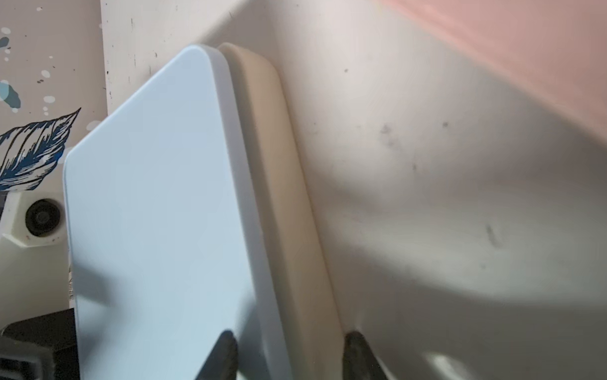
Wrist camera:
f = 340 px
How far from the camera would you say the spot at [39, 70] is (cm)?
Depth: 51.1 cm.
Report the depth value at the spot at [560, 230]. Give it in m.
That's 0.061 m.
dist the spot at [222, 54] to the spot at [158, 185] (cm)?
4.9 cm or so.
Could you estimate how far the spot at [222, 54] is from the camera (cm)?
The spot at [222, 54] sits about 9.7 cm away.
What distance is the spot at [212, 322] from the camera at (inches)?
That's 3.9 in.
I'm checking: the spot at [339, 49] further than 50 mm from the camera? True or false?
True.
